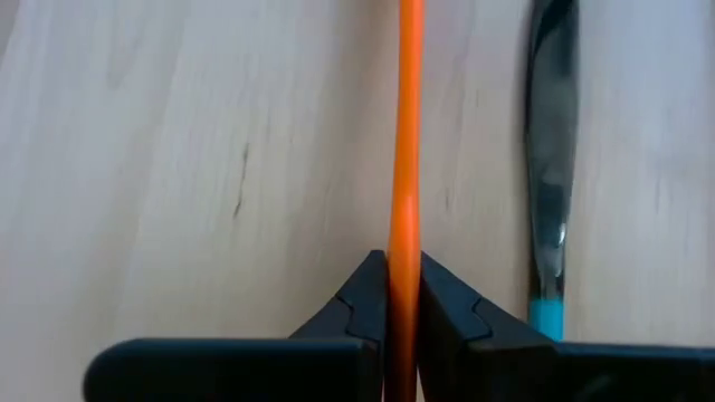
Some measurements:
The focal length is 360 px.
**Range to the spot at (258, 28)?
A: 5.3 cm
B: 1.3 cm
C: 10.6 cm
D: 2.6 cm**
C

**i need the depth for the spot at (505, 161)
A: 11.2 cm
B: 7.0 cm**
A

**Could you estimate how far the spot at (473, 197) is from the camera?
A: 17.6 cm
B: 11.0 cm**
B

